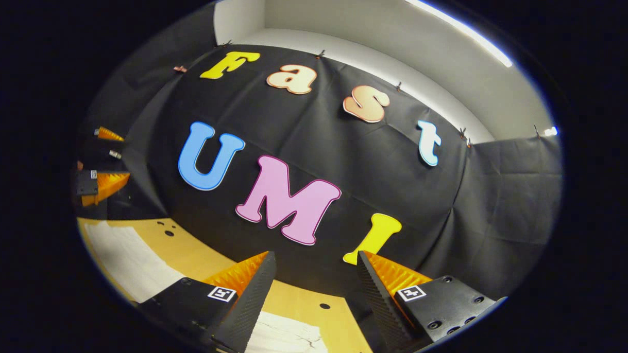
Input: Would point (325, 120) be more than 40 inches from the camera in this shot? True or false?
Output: false
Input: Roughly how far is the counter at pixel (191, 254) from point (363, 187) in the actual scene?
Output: Around 34.5 inches.
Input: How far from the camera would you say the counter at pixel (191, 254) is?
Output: 21.1 inches.
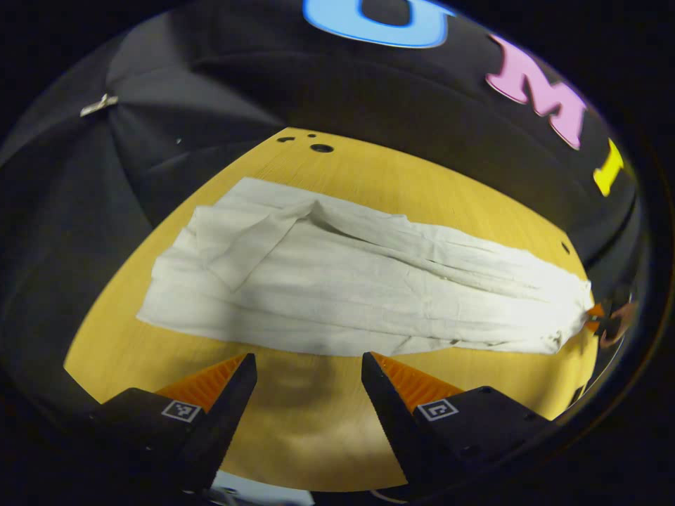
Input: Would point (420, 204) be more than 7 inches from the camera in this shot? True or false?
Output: true
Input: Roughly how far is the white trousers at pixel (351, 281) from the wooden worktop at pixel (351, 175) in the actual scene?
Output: Around 11.2 inches.
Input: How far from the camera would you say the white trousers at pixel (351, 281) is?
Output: 9.2 inches.
